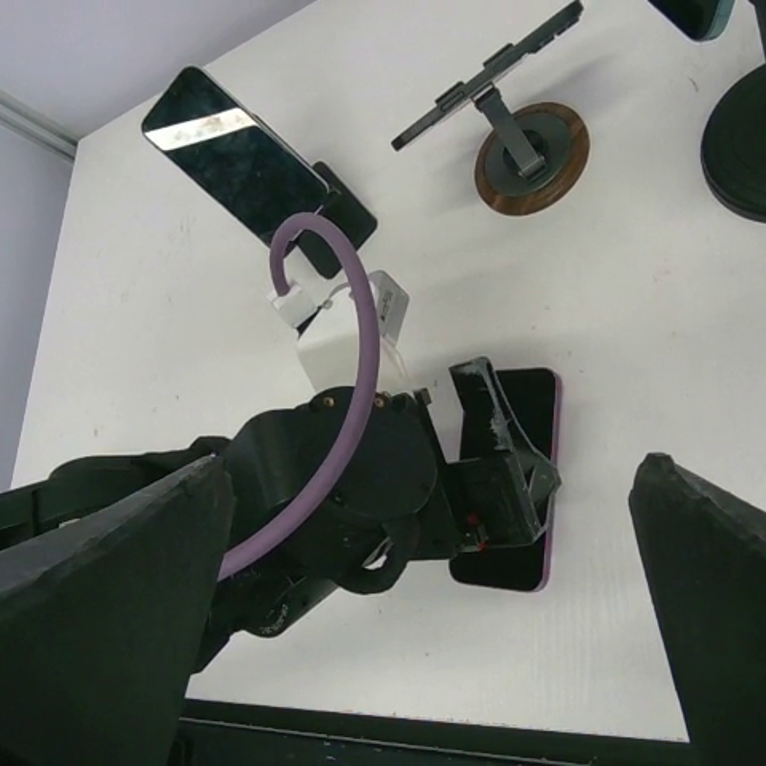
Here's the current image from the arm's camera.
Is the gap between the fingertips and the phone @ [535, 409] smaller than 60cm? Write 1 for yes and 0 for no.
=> 1
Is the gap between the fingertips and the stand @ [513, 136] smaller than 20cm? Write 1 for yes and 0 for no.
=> 0
